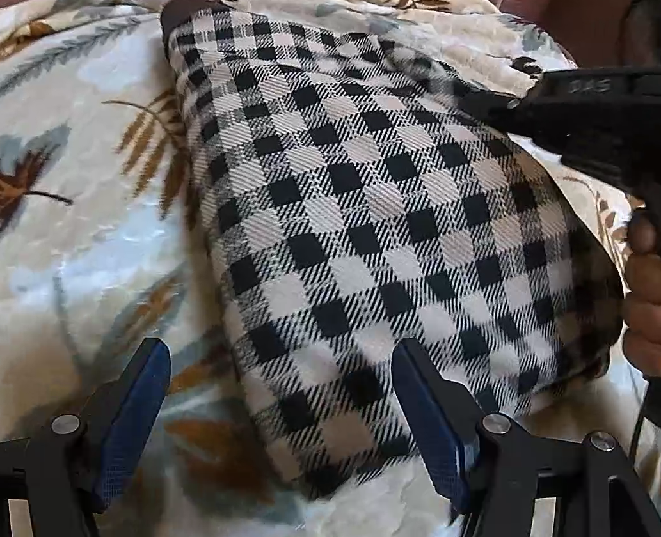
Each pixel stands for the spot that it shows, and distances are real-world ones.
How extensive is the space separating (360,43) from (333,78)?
0.078 meters

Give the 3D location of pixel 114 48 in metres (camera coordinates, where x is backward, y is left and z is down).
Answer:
(-0.305, 0.210, -0.219)

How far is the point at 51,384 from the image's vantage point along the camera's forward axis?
0.473 feet

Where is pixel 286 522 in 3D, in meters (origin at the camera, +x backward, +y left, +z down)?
(-0.142, 0.015, 0.108)

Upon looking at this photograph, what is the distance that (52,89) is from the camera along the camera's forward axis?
9.99 inches

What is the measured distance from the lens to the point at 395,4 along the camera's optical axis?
0.459 meters

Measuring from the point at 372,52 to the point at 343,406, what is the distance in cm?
22.6

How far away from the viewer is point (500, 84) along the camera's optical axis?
0.398 metres

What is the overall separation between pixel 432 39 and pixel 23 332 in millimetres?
471

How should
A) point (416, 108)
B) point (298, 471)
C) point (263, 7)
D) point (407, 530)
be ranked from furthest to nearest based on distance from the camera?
point (263, 7) > point (416, 108) > point (407, 530) > point (298, 471)

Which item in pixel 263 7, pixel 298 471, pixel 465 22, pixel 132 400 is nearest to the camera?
pixel 132 400

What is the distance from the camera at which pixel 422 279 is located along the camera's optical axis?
15.3 centimetres

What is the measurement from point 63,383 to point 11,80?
1.029 feet

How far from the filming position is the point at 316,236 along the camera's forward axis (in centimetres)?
15.2

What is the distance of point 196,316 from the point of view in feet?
0.589

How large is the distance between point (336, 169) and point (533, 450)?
0.423 ft

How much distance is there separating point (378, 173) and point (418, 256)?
0.039 metres

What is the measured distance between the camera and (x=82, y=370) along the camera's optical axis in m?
0.153

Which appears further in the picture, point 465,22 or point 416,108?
point 465,22

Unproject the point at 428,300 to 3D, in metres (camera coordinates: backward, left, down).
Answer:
(-0.151, -0.038, 0.013)

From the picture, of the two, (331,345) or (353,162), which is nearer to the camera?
(331,345)

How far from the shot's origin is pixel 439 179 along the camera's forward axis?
0.531 feet

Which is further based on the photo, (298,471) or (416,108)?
(416,108)
